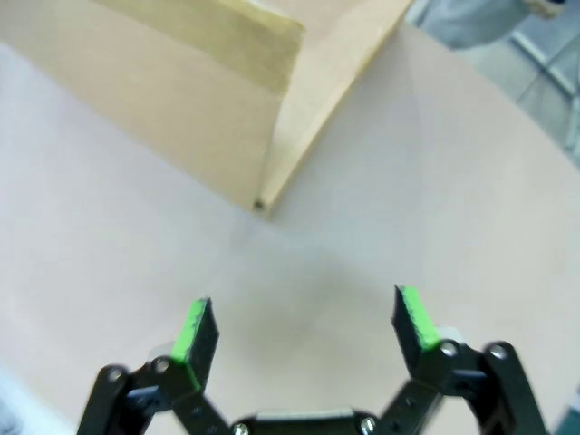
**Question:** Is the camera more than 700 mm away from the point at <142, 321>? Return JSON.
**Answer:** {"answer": false}

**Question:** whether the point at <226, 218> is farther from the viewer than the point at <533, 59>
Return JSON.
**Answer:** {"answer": false}

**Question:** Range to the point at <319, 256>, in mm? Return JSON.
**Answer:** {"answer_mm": 288}

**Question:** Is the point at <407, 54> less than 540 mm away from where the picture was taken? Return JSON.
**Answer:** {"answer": true}

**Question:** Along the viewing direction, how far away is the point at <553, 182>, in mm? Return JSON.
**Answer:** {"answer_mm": 295}

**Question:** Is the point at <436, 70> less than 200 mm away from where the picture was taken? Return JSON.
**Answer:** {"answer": false}

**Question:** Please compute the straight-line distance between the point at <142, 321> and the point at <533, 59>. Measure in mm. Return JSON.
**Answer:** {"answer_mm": 1768}

